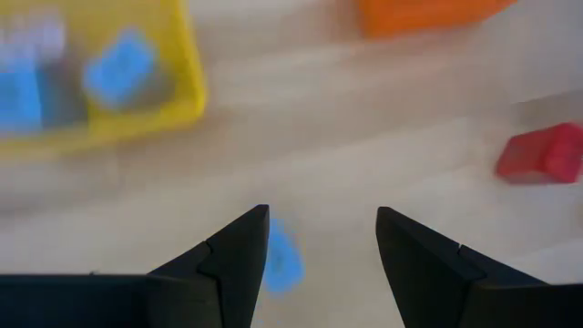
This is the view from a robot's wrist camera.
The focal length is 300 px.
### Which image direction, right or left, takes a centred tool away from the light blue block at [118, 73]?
right

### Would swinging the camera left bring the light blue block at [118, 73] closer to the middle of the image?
yes

